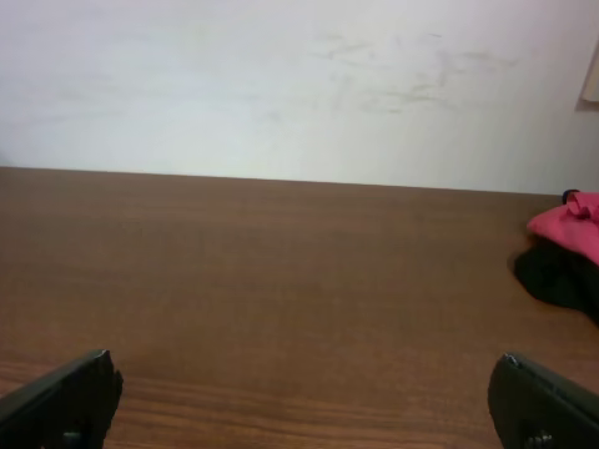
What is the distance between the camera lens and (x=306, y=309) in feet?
1.215

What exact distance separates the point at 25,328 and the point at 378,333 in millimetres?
300

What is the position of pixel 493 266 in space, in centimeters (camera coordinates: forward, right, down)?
(43.7, 21.2, 4.5)

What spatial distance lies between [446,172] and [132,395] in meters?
0.506

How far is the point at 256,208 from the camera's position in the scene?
0.542 meters

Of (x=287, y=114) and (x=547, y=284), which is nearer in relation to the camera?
(x=547, y=284)

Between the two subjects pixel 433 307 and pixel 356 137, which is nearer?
pixel 433 307

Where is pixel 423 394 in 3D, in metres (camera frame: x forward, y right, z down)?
(0.291, 0.090, 0.123)

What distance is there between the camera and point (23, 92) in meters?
0.600

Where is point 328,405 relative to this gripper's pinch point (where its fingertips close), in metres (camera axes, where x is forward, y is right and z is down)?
(0.188, 0.020, 0.092)

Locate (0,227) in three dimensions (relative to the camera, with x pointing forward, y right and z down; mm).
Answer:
(487, -359, 4)

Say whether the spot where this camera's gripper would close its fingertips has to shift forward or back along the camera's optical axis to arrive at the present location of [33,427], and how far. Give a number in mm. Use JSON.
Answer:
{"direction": "back", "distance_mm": 28}

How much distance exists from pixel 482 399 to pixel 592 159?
463 millimetres

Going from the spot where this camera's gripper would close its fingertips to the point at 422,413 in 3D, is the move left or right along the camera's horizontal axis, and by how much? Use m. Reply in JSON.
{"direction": "right", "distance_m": 0.084}

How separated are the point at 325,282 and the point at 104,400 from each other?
0.325 m

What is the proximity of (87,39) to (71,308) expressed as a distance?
39.1cm

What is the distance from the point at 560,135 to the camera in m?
0.562

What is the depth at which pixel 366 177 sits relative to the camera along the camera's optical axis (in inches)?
24.42

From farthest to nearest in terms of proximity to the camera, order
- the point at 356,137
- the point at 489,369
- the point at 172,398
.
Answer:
the point at 356,137 > the point at 489,369 > the point at 172,398

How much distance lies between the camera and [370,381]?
0.301m

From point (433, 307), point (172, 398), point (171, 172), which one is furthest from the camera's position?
point (171, 172)

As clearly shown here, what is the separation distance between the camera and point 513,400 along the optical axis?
0.280ft

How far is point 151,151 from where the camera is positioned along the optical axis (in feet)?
2.065

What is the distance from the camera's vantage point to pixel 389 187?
61.2 centimetres

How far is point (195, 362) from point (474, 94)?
1.602ft

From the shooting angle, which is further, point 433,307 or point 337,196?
point 337,196

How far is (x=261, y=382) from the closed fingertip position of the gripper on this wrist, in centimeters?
22.1
